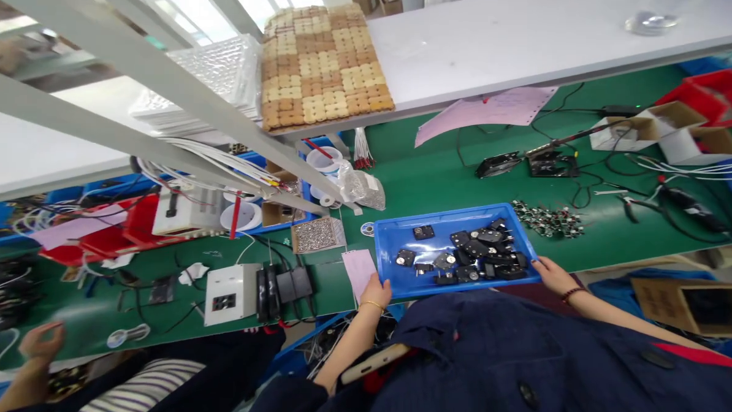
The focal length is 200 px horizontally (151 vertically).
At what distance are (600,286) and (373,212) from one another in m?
1.473

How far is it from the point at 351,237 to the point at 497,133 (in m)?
0.761

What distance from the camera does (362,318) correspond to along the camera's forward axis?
42.8cm

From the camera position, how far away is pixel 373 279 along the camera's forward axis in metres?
0.546

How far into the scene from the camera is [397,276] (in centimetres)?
61.0

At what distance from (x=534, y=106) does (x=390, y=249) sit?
58.0cm

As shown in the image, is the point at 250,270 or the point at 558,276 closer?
the point at 558,276

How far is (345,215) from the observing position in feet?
2.494

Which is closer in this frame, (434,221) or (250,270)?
(434,221)

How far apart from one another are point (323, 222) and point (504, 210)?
0.583 metres

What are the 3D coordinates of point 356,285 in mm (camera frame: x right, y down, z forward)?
(-25, 337, 653)

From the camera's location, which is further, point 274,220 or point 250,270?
point 274,220

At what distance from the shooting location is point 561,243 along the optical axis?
1.648 ft

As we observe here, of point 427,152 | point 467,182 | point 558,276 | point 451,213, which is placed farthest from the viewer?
point 427,152

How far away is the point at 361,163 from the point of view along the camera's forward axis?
2.597ft

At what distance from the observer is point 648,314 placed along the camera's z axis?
69.4cm

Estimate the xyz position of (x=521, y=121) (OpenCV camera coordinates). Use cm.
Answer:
(28.5, -20.7, 31.1)

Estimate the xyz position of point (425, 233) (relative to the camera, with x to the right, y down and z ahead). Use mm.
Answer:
(198, 123, 625)

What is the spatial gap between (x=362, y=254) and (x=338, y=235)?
0.116 m

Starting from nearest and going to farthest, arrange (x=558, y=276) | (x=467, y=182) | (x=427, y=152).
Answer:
1. (x=558, y=276)
2. (x=467, y=182)
3. (x=427, y=152)

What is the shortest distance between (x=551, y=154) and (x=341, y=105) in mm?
703

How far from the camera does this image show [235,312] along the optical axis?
672 millimetres

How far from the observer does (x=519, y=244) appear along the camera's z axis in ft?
1.639
